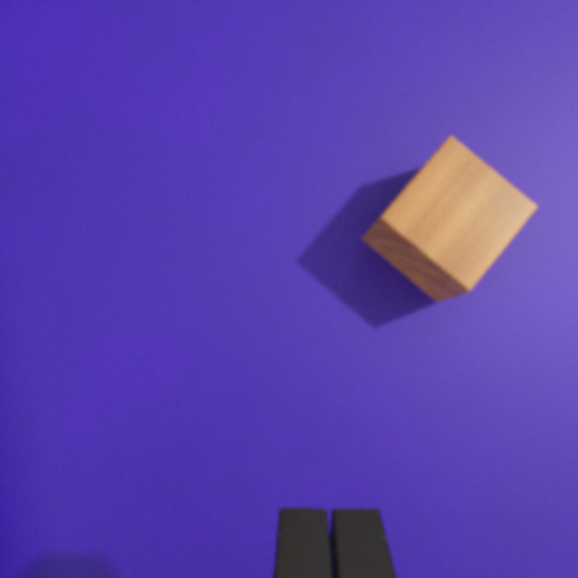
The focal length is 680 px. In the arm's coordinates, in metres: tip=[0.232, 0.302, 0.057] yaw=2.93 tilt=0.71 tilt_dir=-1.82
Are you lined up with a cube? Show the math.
Cube: at (450, 222)
Where the gripper would land if it went straight down: (294, 462)
Error right in the picture ≈ 0.037 m
Error up in the picture ≈ 0.064 m
Picture right, in the arm's axes = (cos(yaw), sin(yaw)) = (cos(2.93), sin(2.93)) = (-0.978, 0.210)
Picture up, in the arm's axes = (-sin(yaw), cos(yaw)) = (-0.210, -0.978)
Move = error right * picture right + error up * picture up = 0.037 * (-0.978, 0.210) + 0.064 * (-0.210, -0.978) = (-0.050, -0.055) m
New position = tip + move = (0.232, 0.302) + (-0.050, -0.055) = (0.182, 0.247) m
Distance to move = sqrt((-0.050)^2 + (-0.055)^2) = 0.074 m
Lined up (within 0.02 m)? 0.074 >= 0.02, so no
